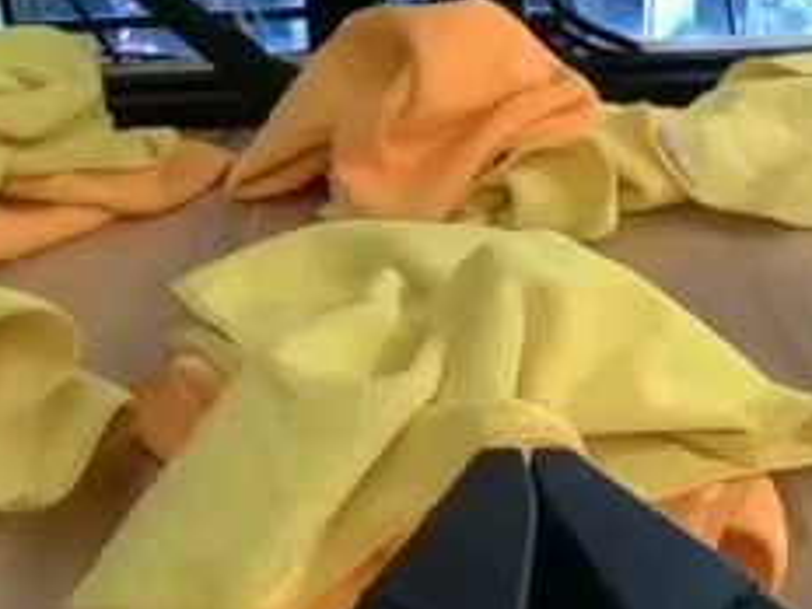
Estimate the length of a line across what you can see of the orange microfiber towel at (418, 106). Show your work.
Real size ≈ 16.3 cm
Endpoints: (277, 195), (533, 36)
Apparent size = √((533 - 277)² + (195 - 36)²) = 301 px
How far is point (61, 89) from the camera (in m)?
0.60
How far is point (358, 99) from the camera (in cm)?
57.2
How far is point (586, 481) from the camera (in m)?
0.10
